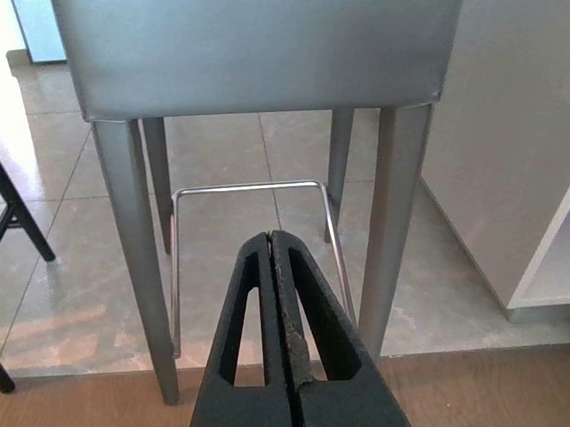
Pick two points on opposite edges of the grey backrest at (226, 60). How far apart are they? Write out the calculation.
Actual span ≈ 37.5 cm
Edges: (68, 60), (447, 60)
Apparent span = 447 - 68 = 379 px
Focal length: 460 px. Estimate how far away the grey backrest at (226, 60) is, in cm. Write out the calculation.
Depth = focal length × actual span / apparent span = 460 × 37.5 / 379 = 45.5 cm
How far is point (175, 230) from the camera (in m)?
1.072
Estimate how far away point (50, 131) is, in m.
1.647
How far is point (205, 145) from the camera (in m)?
1.534
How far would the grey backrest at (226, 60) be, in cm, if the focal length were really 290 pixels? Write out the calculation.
Depth = focal length × actual span / apparent span = 290 × 37.5 / 379 = 28.7 cm
